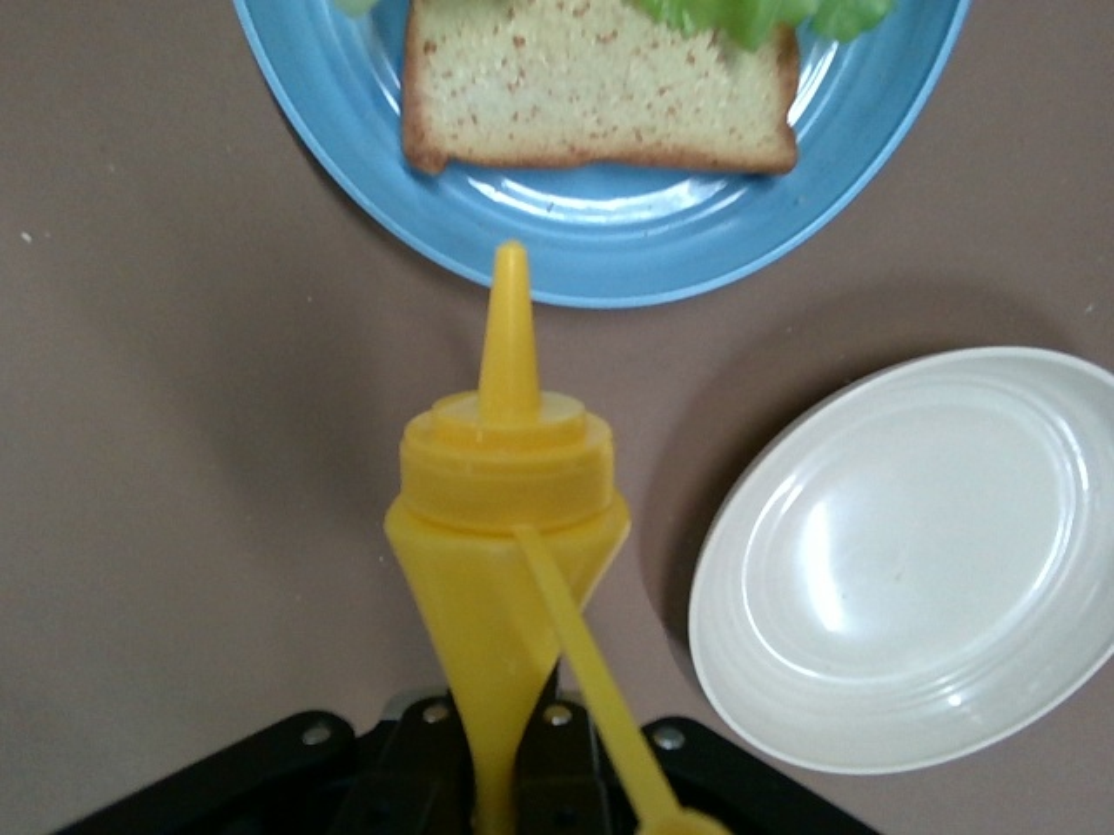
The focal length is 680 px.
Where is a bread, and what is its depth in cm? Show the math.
Location: (512, 82)
Edges: (402, 86), (796, 86)
Size in pixels = 796 − 402 = 394 px
Physical size ≈ 11.2 cm
Distance from the camera = focal length × physical size ÷ size in pixels = 680 × 11.2 ÷ 394 = 19.3 cm
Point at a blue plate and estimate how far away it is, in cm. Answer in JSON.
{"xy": [617, 235], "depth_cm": 21.3}
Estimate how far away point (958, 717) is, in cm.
30.3
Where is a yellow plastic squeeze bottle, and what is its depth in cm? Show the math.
Location: (505, 456)
Edges: (404, 569), (625, 504)
Size in pixels = √((625 − 404)² + (569 − 504)²) = 230 px
Physical size ≈ 4.2 cm
Distance from the camera = focal length × physical size ÷ size in pixels = 680 × 4.2 ÷ 230 = 12.4 cm
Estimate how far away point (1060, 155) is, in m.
0.232
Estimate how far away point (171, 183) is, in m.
0.204
